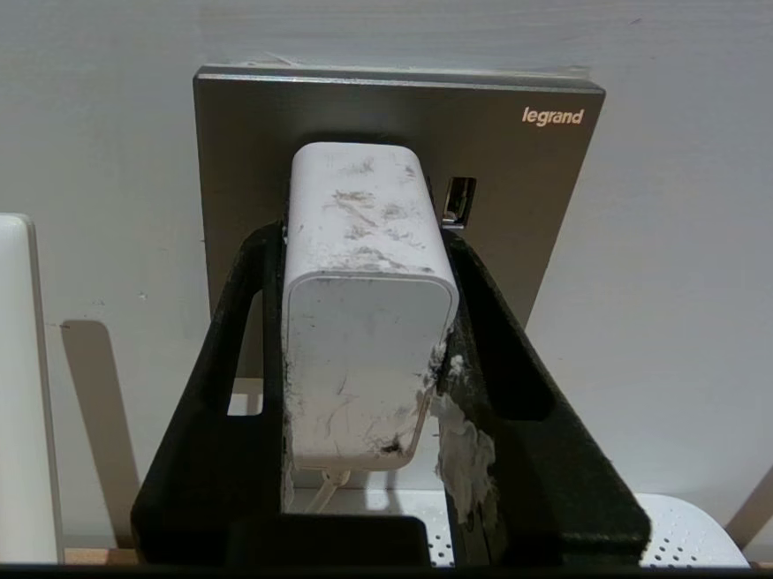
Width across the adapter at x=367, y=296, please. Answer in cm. 2.9 cm.
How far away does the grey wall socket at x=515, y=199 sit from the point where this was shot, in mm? 138 mm.
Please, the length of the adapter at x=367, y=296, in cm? 6.9 cm.
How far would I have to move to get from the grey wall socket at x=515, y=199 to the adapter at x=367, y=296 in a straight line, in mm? 62 mm.
